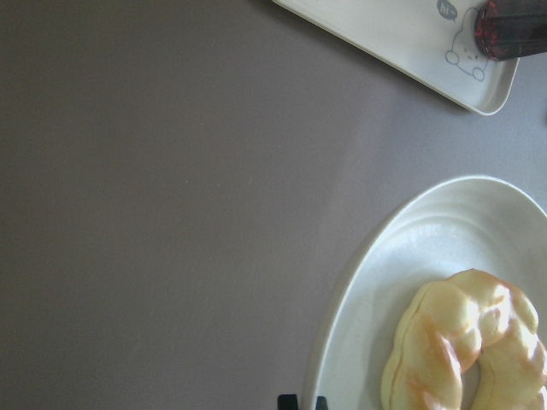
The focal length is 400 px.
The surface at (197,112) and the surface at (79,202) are 10.7 centimeters apart.
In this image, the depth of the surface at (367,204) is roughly 38.0 centimeters.
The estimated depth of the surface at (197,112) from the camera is 30.2 centimeters.
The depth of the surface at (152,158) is 29.3 centimeters.
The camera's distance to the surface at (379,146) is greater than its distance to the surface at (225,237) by 5.1 centimeters.
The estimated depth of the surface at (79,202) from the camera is 27.7 centimeters.
